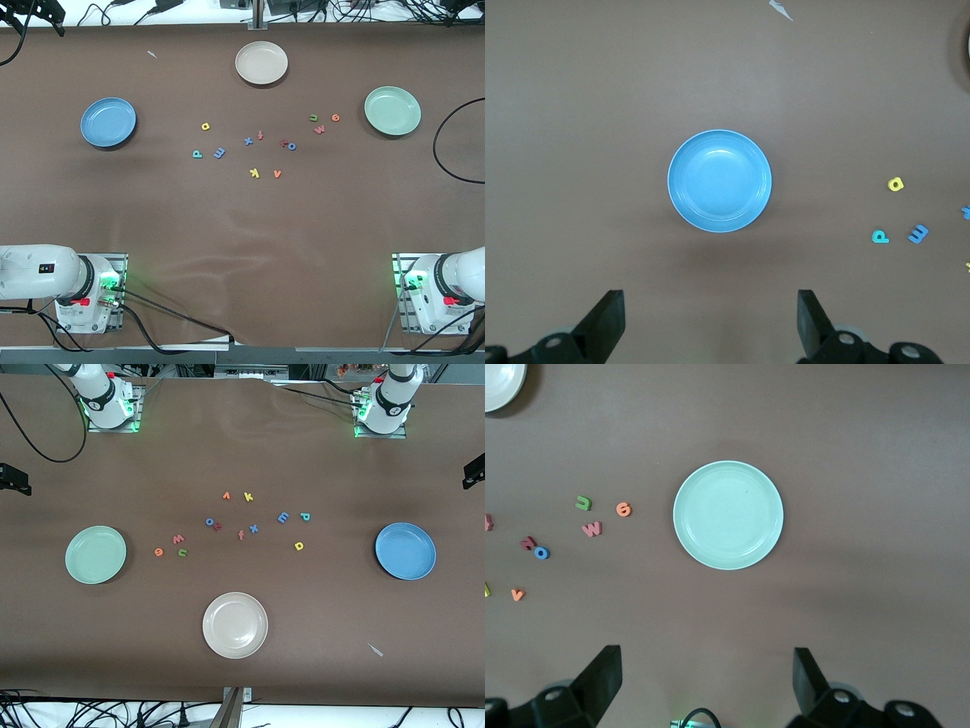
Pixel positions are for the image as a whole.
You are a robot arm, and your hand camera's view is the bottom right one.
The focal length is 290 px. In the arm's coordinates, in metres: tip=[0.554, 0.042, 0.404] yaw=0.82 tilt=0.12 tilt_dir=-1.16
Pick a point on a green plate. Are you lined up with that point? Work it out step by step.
Green plate: pixel (727, 514)
Spot straight below the gripper: (732, 530)
Error right in the image ~ -0.007 m
Error up in the image ~ 0.030 m
Image right, in the arm's axes = (cos(yaw), sin(yaw)) = (cos(0.82), sin(0.82)) = (0.682, 0.731)
Image up, in the arm's axes = (-sin(yaw), cos(yaw)) = (-0.731, 0.682)
Move = error right * image right + error up * image up = -0.007 * (0.682, 0.731) + 0.030 * (-0.731, 0.682) = (-0.027, 0.015) m
Target = tip + move = (0.554, 0.042) + (-0.027, 0.015) = (0.527, 0.057) m
Length of the move = sqrt((-0.027)**2 + 0.015**2) = 0.031 m
Lined up (within 0.02 m)? 0.031 >= 0.02, so no
